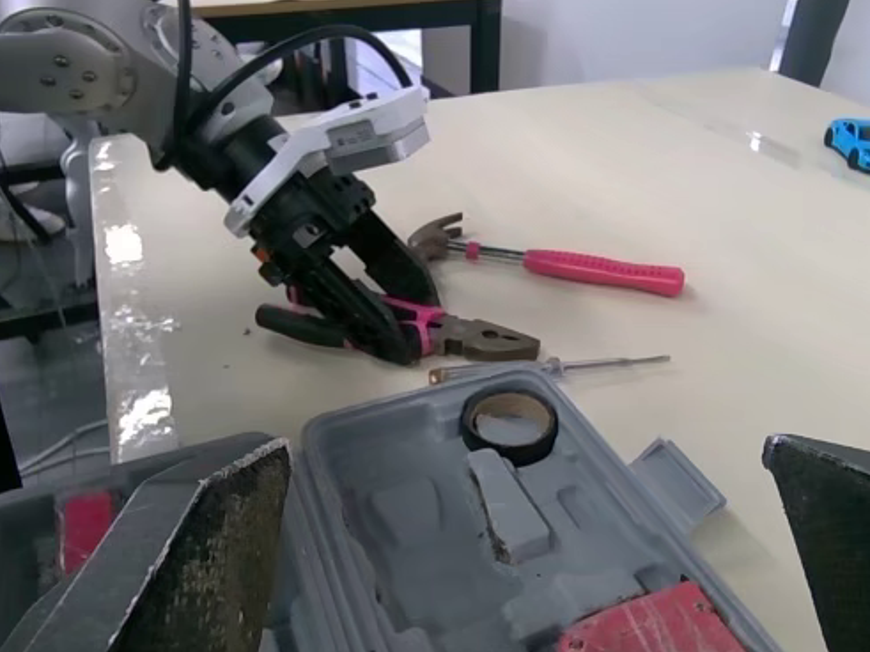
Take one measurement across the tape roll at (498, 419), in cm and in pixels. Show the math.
Actual span ≈ 4.4 cm
Endpoints: (463, 408), (555, 439)
Span in pixels = √((555 - 463)² + (439 - 408)²) = 97 px
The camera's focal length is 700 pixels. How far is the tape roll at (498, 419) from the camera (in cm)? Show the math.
Distance = focal length × actual span / span in pixels = 700 × 4.4 / 97 = 31.8 cm
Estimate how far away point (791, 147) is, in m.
0.672
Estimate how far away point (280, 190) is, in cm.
32.4
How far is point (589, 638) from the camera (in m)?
0.228
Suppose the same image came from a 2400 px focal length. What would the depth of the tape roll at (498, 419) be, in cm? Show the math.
Distance = focal length × actual span / span in pixels = 2400 × 4.4 / 97 = 108.9 cm
